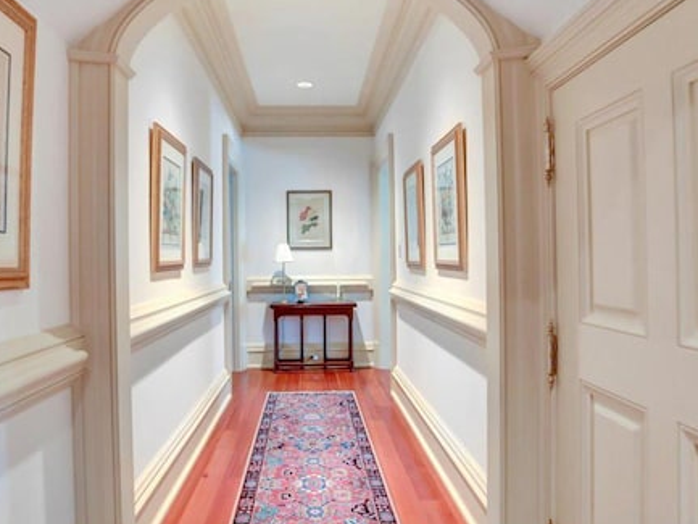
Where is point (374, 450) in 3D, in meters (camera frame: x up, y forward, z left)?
(-1.17, 2.73, -0.15)

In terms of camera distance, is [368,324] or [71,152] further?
[368,324]

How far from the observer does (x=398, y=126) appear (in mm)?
3579

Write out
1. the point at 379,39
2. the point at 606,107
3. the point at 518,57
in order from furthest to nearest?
1. the point at 379,39
2. the point at 518,57
3. the point at 606,107

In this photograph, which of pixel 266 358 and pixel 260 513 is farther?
pixel 266 358

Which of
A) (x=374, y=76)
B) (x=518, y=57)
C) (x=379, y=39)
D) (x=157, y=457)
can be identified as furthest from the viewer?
(x=374, y=76)

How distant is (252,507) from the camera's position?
6.89ft

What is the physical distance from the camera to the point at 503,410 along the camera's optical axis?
1.41 m

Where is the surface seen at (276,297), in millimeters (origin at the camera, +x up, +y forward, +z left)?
(-389, 4778, 806)

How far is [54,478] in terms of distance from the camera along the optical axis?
1.20 meters

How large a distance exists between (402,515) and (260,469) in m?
0.85

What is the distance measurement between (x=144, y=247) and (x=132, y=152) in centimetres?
42

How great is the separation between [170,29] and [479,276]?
1993mm

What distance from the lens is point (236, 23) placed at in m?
2.77

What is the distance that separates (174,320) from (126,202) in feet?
3.05

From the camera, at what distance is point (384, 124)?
4.19 metres

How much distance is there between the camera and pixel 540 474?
55.3 inches

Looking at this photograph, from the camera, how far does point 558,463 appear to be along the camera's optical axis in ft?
4.47

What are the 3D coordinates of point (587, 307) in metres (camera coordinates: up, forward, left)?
(-0.12, 1.24, -0.64)

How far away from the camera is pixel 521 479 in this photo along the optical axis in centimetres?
142

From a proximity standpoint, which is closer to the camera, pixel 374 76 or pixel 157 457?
pixel 157 457

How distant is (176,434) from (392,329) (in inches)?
84.8

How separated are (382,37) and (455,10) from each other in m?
1.70
